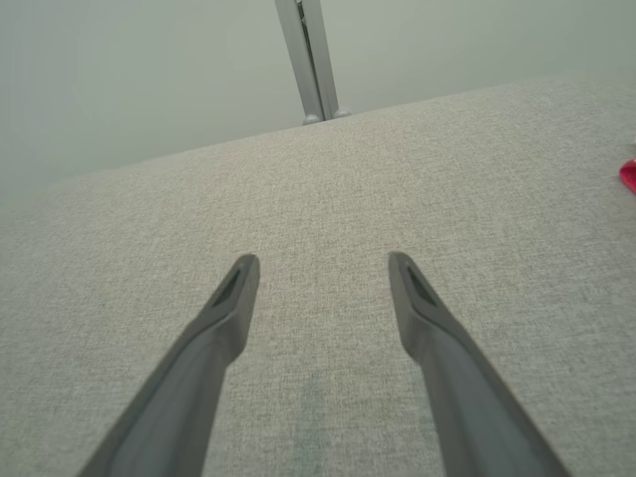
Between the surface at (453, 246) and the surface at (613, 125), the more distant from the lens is the surface at (613, 125).
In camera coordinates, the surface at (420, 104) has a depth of 33.8 centimetres.
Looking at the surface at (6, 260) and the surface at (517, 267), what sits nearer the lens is the surface at (517, 267).
